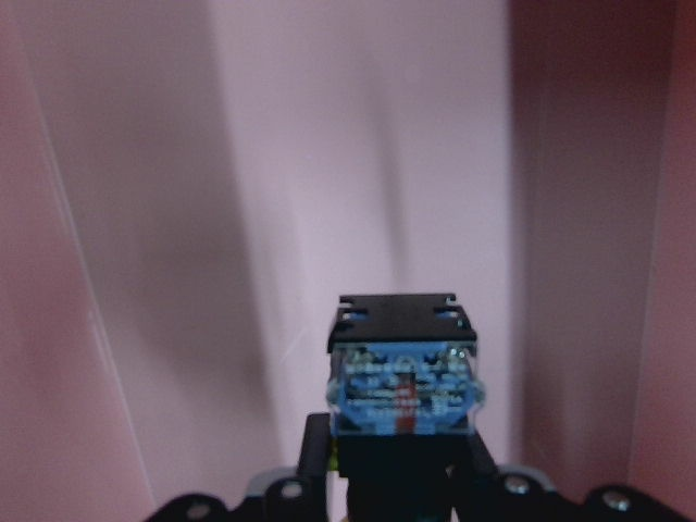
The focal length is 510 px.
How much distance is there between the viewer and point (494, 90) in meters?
0.174

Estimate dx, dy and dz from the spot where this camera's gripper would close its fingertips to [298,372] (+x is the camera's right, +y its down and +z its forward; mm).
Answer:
(-32, -14, 40)

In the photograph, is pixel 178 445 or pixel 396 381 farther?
pixel 178 445

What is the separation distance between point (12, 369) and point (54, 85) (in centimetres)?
10.5

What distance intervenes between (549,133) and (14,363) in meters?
0.213

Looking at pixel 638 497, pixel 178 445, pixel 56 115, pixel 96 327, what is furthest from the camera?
pixel 178 445

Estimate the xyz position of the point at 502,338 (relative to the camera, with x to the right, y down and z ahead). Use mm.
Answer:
(62, 31, 204)

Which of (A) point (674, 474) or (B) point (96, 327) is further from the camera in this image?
(A) point (674, 474)

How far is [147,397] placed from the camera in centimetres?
19.7

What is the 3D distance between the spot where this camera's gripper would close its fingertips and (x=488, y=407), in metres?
0.072

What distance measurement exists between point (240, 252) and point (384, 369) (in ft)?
0.285

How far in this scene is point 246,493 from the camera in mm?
114

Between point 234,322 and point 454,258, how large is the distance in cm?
8.7

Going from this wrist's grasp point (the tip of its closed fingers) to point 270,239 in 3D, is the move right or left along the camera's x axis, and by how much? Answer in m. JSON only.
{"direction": "left", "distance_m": 0.041}

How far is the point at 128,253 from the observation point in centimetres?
17.9

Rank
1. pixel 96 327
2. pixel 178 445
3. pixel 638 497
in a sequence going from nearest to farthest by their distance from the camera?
pixel 638 497, pixel 96 327, pixel 178 445

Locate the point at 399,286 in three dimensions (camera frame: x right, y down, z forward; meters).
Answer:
(0.019, 0.009, 0.193)

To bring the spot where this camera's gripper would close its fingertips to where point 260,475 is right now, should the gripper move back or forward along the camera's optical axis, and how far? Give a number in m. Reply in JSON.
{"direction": "back", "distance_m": 0.040}

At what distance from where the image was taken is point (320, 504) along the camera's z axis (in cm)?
11.0

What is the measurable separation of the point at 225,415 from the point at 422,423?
0.112m

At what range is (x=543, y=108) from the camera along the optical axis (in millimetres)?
178

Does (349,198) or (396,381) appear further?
(349,198)

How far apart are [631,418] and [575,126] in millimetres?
134

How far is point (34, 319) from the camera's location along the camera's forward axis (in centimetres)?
18.2

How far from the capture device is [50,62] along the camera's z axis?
15.7 cm

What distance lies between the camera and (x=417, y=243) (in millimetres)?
188

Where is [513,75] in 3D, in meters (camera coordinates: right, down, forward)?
(0.056, -0.064, 0.173)
